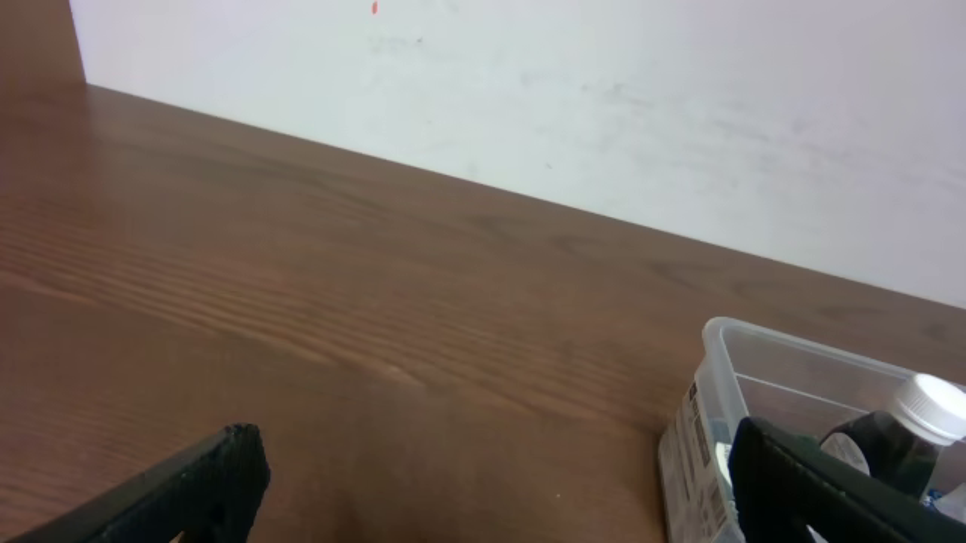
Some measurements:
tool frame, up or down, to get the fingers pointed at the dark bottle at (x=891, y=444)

For pointing at the dark bottle at (x=891, y=444), the required vertical shift in the gripper frame is down.

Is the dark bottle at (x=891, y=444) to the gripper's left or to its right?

With respect to the fingers, the dark bottle at (x=891, y=444) is located on the right.

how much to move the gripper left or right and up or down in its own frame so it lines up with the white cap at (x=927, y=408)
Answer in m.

To center the white cap at (x=927, y=408) on the tool axis, the gripper moves 0.213 m right and 0.090 m down.

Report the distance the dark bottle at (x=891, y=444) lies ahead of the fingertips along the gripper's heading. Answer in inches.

Depth-wise, along the approach, the dark bottle at (x=891, y=444) lies in front of the fingers by 4.4 in.

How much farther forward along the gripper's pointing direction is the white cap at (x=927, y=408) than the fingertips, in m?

Counting only the direction the gripper points, the white cap at (x=927, y=408) is ahead of the jaw tips by 0.111 m.

